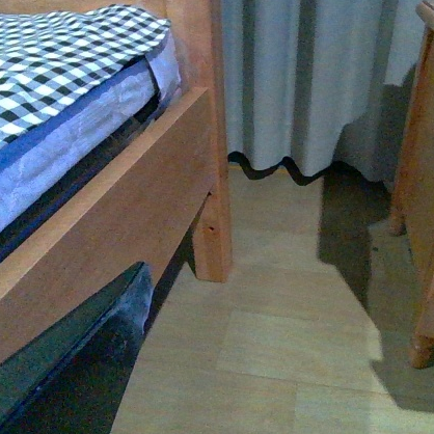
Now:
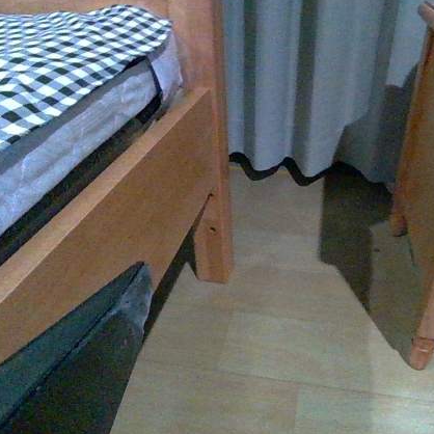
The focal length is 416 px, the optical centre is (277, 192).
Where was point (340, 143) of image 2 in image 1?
[338, 143]
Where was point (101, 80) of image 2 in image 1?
[99, 79]
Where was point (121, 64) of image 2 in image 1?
[119, 64]
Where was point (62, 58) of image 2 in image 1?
[60, 58]
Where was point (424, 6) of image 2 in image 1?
[422, 6]
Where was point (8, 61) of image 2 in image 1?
[6, 61]
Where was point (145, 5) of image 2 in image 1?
[143, 5]
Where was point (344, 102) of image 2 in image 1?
[343, 101]
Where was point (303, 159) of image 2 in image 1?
[302, 158]
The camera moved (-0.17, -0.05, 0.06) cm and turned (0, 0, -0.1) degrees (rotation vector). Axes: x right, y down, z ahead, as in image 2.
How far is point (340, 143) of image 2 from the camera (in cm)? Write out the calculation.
Match in image 1: (338, 143)
Lens distortion: small
With the camera's turn undone = (338, 143) rotated by (0, 0, 0.1) degrees = (338, 143)
Disparity in x = 338 - 340 = -2 px, too small to triangulate
Depth ≈ 111.4 cm
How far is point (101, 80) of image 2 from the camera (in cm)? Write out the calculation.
Match in image 1: (99, 79)
Lens distortion: small
With the camera's turn undone = (99, 79) rotated by (0, 0, 0.1) degrees = (99, 79)
Disparity in x = 99 - 101 = -2 px, too small to triangulate
Depth ≈ 36.2 cm
